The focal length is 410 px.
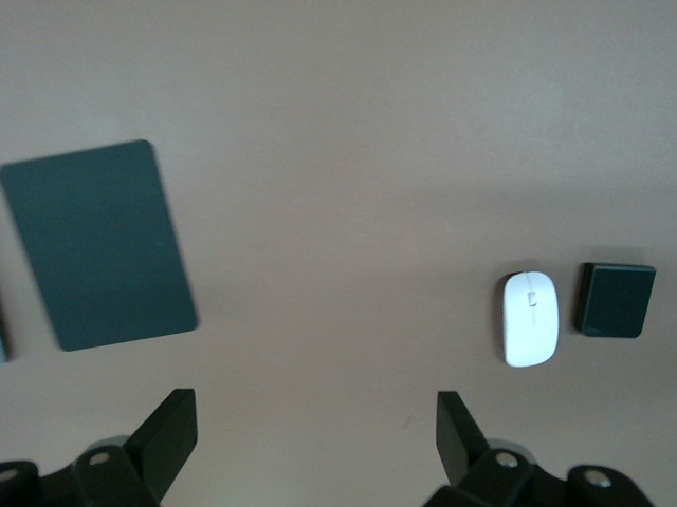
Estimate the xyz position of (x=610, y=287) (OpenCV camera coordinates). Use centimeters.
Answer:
(29.6, 3.3, 44.8)

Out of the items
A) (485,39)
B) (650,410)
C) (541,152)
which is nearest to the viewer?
(485,39)

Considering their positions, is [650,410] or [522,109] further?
[650,410]

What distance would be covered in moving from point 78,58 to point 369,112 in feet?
0.932

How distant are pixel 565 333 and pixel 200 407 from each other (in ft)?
1.425

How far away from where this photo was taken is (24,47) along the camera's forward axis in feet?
1.264

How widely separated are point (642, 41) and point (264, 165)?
0.396m

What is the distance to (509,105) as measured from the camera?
16.27 inches

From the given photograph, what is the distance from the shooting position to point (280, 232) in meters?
0.434

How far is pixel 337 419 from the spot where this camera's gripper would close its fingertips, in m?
0.349

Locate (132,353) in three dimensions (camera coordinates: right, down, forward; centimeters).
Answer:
(-23.5, 10.7, 45.9)

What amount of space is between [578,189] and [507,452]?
1.342 ft

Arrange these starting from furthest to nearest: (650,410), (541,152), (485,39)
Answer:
1. (650,410)
2. (541,152)
3. (485,39)

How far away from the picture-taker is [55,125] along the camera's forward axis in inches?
15.79

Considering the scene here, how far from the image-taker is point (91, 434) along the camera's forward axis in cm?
48.0

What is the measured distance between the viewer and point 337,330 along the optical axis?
46.2cm

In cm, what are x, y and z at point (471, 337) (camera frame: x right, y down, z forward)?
(14.9, 9.1, 47.0)

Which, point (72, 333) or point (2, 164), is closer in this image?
point (2, 164)

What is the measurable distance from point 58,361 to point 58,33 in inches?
13.44

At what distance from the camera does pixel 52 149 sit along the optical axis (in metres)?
0.406

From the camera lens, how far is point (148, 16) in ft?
1.257

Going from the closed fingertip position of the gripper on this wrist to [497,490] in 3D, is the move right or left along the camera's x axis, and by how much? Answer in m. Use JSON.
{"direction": "right", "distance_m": 0.046}

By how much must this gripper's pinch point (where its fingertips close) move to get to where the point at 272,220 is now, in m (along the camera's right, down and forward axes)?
(-0.063, -0.102, 0.267)

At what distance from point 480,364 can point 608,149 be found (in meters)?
0.272

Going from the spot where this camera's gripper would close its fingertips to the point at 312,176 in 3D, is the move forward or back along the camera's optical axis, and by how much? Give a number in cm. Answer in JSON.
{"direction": "forward", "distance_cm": 25.8}

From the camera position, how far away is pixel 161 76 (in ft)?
1.296

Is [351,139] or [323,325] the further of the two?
[323,325]
